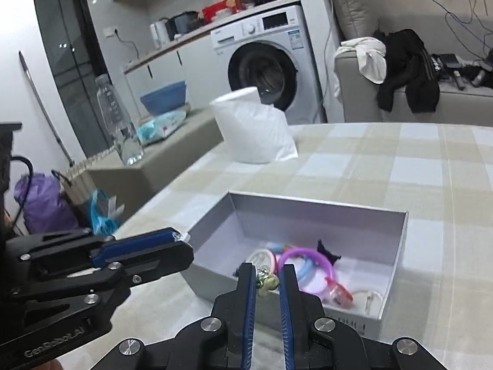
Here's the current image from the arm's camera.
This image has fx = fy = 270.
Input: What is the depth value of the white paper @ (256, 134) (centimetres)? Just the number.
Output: 46.3
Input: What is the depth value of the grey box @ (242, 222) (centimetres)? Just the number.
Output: 28.5
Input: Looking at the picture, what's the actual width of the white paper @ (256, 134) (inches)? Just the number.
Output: 4.9
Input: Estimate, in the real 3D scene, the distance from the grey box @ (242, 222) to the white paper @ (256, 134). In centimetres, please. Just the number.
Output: 22.8
